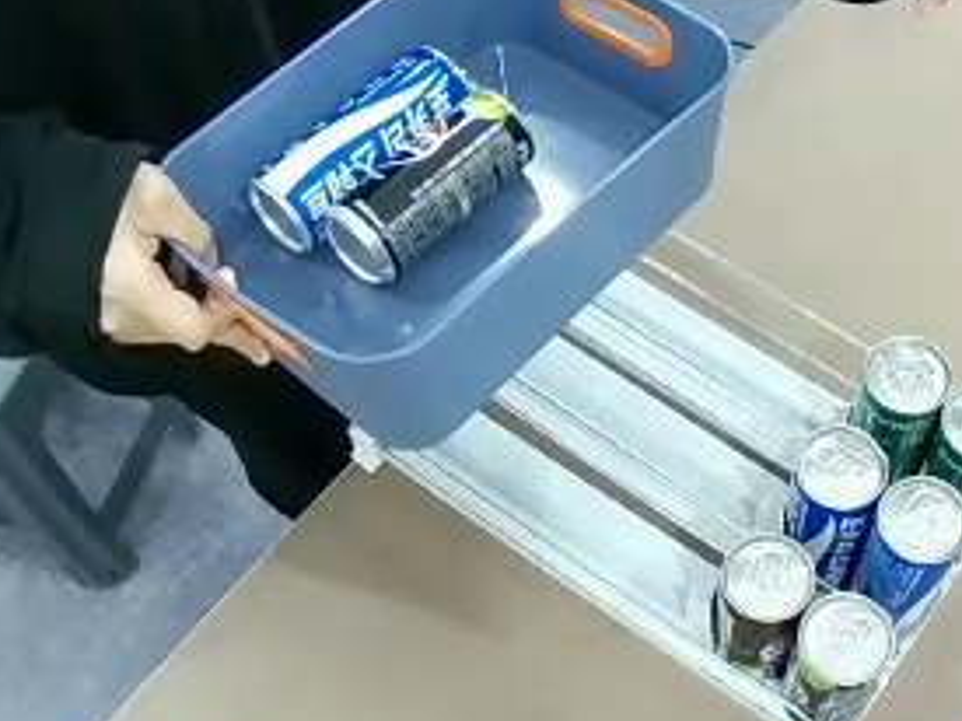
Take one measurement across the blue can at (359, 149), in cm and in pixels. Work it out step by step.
Actual span ~ 13.7 cm
Edges: (266, 228), (456, 68)
Span in the image = sqrt((456 - 266)**2 + (228 - 68)**2) = 248 px
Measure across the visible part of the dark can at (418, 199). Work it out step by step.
Actual span ~ 11.8 cm
Edges: (344, 263), (515, 119)
Span in the image = sqrt((515 - 344)**2 + (263 - 119)**2) = 224 px
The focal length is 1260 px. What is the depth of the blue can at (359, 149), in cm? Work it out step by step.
Depth = focal length * actual span / span in the image = 1260 * 13.7 / 248 = 69.6 cm
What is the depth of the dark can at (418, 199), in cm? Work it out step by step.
Depth = focal length * actual span / span in the image = 1260 * 11.8 / 224 = 66.4 cm
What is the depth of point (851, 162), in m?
0.964
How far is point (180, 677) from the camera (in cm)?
78.1
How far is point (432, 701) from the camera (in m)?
0.771
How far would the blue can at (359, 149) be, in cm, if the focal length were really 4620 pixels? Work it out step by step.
Depth = focal length * actual span / span in the image = 4620 * 13.7 / 248 = 255.2 cm
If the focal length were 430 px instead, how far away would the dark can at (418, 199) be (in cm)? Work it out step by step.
Depth = focal length * actual span / span in the image = 430 * 11.8 / 224 = 22.7 cm
